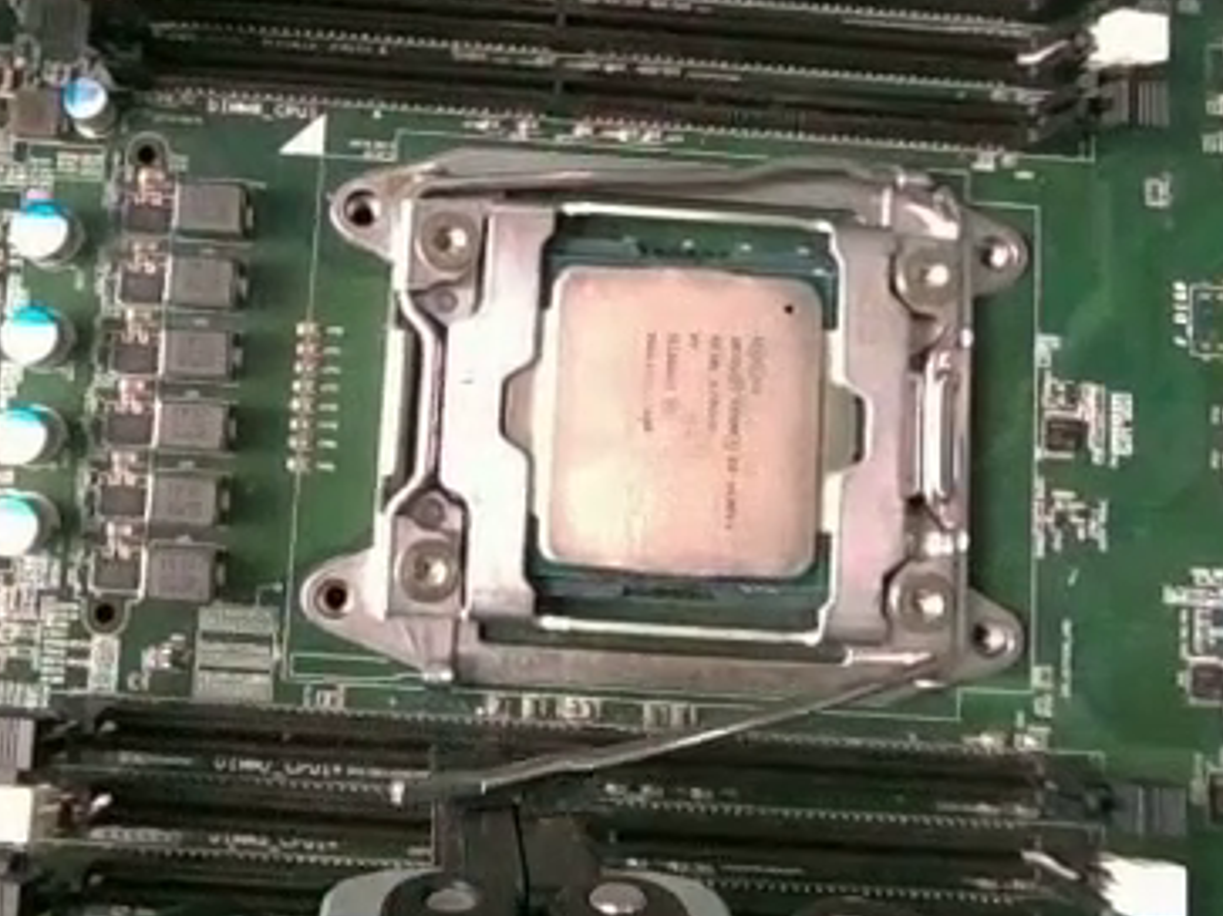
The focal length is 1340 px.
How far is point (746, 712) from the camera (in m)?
0.187
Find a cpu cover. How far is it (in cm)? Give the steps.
Position in the image: (439, 429)
Opposite edges: (658, 689), (682, 164)
Size in the image = √((682 - 658)² + (689 - 164)²) = 526 px
True size ≈ 7.5 cm
Distance from the camera = focal length × true size / size in the image = 1340 × 7.5 / 526 = 19.1 cm
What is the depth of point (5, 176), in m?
0.195
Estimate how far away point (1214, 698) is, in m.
0.190
